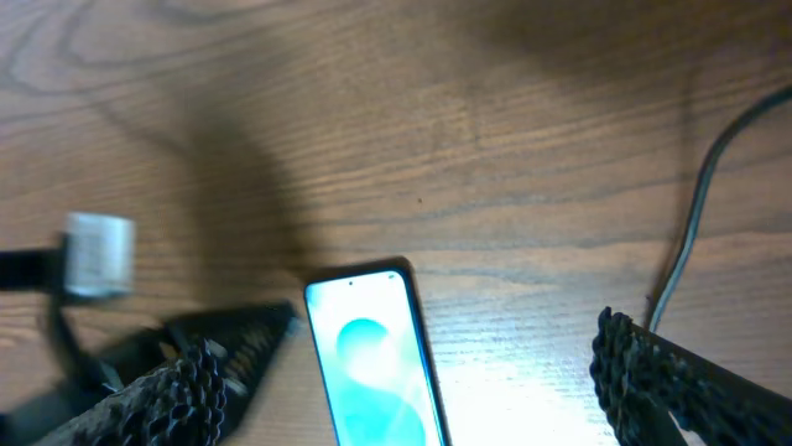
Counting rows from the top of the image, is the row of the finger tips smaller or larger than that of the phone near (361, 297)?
larger
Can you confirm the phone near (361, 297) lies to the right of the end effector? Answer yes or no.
no
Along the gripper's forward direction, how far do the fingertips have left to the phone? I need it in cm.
14 centimeters
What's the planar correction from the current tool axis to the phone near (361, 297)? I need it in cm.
left: 2 centimeters, down: 8 centimeters
